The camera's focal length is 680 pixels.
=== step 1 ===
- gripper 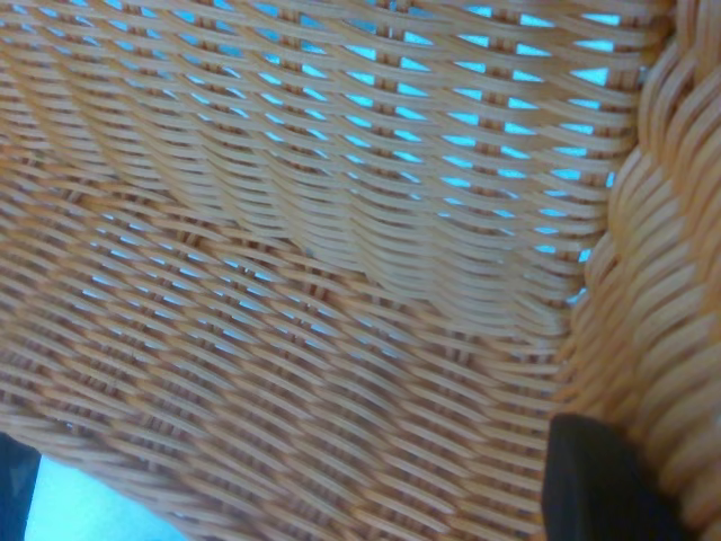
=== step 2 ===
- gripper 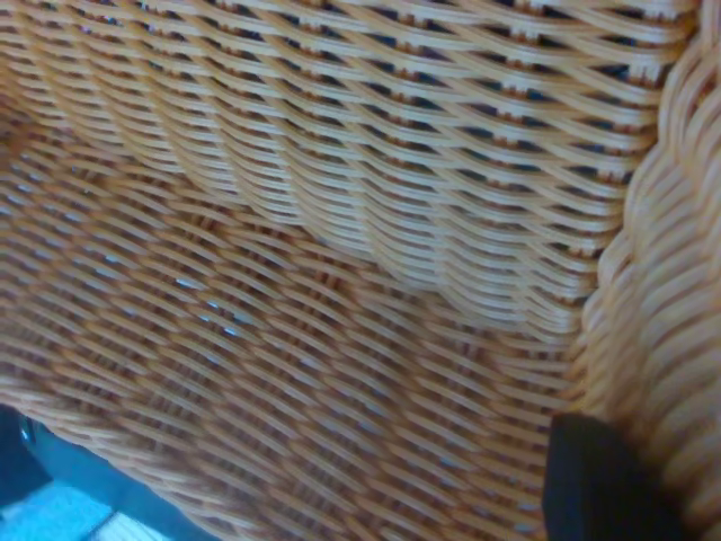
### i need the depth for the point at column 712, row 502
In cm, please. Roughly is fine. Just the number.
9

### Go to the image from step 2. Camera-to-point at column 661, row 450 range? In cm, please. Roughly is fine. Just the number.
10

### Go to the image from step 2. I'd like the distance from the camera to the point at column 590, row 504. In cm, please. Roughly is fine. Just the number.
9

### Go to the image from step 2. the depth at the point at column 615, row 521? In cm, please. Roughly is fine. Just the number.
9

